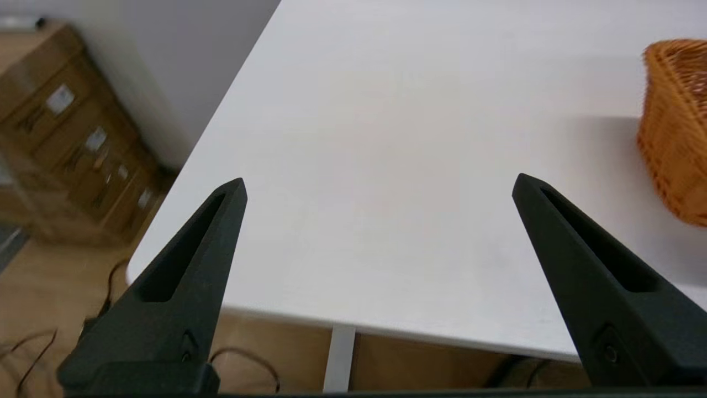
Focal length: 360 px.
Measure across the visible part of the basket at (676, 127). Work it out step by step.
Real size ~ 17.0 cm
Opposite edges: (671, 40), (671, 212)
Size in the image = 212 - 40 = 172 px
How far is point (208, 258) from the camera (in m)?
0.087
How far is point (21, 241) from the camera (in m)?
1.141
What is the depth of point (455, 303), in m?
0.292
